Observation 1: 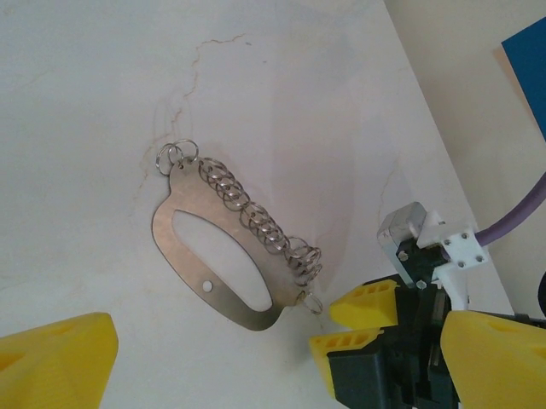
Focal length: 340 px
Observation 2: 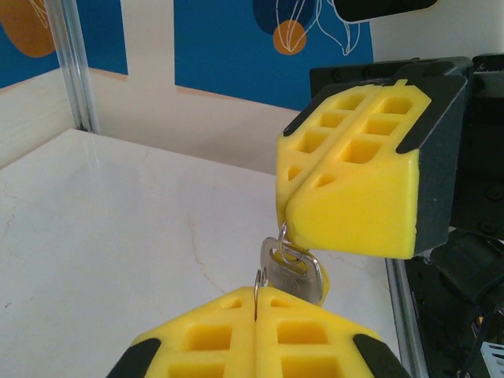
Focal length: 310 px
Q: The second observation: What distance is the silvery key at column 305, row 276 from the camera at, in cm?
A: 9.6
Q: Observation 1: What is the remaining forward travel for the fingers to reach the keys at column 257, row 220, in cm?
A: 17.3
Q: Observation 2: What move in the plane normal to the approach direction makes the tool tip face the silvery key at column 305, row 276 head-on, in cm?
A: 1.5 to the right, 0.6 up
